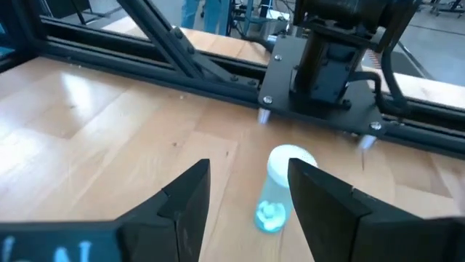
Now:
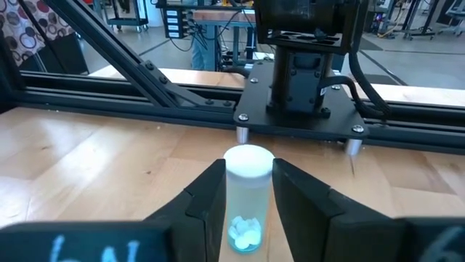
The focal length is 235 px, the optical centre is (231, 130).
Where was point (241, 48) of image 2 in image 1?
[256, 3]
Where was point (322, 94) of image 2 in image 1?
[346, 85]
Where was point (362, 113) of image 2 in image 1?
[381, 108]
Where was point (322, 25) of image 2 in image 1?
[367, 21]
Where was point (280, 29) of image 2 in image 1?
[319, 15]
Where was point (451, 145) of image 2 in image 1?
[458, 150]
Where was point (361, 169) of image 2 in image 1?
[371, 163]
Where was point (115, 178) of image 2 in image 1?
[144, 146]
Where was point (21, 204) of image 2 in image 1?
[61, 163]
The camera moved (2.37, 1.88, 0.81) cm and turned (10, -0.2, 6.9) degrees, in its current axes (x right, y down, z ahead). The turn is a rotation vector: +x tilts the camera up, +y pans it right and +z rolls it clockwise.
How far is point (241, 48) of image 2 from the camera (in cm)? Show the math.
Match in image 1: (256, 3)
Lens distortion: small
Without the rotation = (256, 3) rotated by (-10, 0.2, -6.9) degrees = (243, 50)
Shift in x = 243 - 241 = 2 px, too small to triangulate
Estimated depth ≈ 284.2 cm
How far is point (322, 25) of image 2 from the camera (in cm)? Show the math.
Match in image 1: (367, 21)
Lens distortion: small
Without the rotation = (367, 21) rotated by (-10, 0.2, -6.9) degrees = (348, 53)
Shift in y = 53 - 25 = 28 px
Pixels from centre = 53 - 130 = -77 px
Depth = (focal length · move down - pixels from centre · move ahead) / shift = (235 · 1.88 - (-77) · 0.81) / 28 = (441.8 - (-62.37)) / 28 = 504.17 / 28 = 18.0 cm
